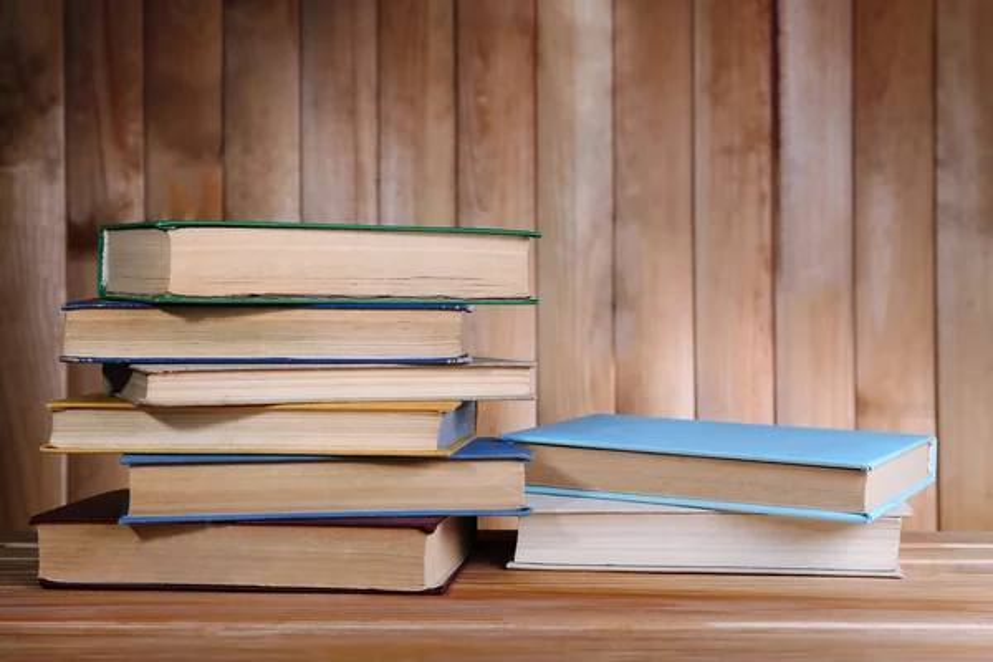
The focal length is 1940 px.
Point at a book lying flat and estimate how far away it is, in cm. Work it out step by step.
Pixel: (313, 263)
Endpoints: (98, 263), (528, 263)
Size in pixels = 528 − 98 = 430 px
True size ≈ 20.6 cm
Depth = focal length × true size ÷ size in pixels = 1940 × 20.6 ÷ 430 = 92.9 cm
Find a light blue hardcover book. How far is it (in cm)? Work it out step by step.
Pixel: (730, 464)
Endpoints: (502, 437), (935, 477)
Size in pixels = √((935 − 502)² + (477 − 437)²) = 435 px
True size ≈ 21.7 cm
Depth = focal length × true size ÷ size in pixels = 1940 × 21.7 ÷ 435 = 96.8 cm
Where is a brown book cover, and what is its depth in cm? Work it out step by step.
Pixel: (118, 507)
Endpoints: (28, 520), (469, 556)
Size in pixels = √((469 − 28)² + (556 − 520)²) = 442 px
True size ≈ 21.5 cm
Depth = focal length × true size ÷ size in pixels = 1940 × 21.5 ÷ 442 = 94.4 cm
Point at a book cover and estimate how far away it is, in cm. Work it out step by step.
Pixel: (292, 227)
Endpoints: (96, 263), (540, 237)
Size in pixels = √((540 − 96)² + (263 − 237)²) = 445 px
True size ≈ 20.9 cm
Depth = focal length × true size ÷ size in pixels = 1940 × 20.9 ÷ 445 = 91.1 cm
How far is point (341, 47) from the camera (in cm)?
115.9
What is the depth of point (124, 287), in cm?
95.6
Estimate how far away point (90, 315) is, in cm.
92.6
